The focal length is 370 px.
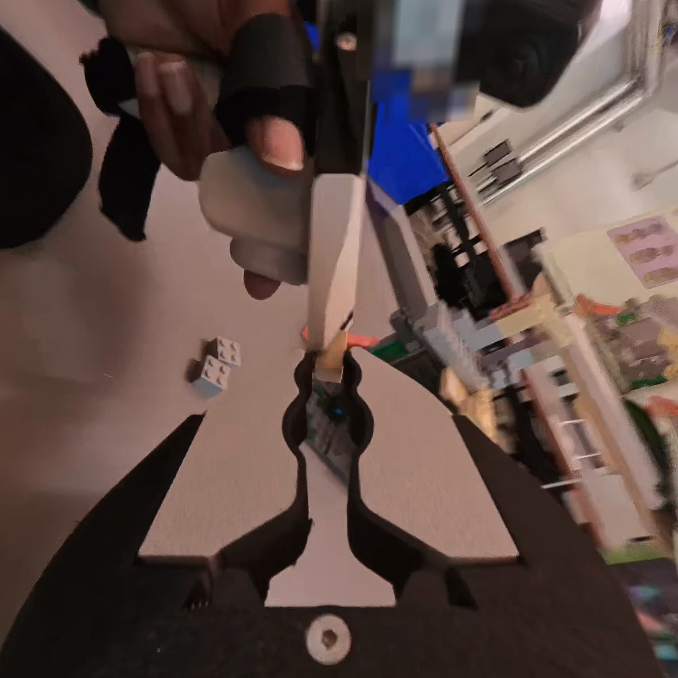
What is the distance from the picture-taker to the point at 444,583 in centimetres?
5.9

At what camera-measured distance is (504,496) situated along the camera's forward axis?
2.83 inches

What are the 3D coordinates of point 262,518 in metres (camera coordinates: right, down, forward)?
(-0.014, 0.034, 0.066)

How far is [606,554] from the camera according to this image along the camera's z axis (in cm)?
42.7

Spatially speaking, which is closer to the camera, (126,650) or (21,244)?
(126,650)

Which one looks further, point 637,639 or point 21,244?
point 21,244

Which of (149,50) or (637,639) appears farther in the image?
(149,50)

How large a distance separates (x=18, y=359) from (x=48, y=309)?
0.03m

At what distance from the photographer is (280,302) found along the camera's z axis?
305 mm

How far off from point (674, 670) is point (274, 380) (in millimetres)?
530

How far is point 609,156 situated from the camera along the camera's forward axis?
4.52 metres

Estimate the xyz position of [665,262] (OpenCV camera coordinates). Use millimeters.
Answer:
(343, -76, 414)

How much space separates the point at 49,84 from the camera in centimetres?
19.8

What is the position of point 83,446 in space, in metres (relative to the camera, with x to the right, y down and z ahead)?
(-0.105, 0.045, 0.145)

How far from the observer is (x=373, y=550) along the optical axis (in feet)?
0.22

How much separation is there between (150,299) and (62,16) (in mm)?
204

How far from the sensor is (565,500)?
155.1 cm

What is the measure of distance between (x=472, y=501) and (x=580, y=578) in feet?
0.06

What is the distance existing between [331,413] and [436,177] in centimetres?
62.1

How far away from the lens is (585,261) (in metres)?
0.44
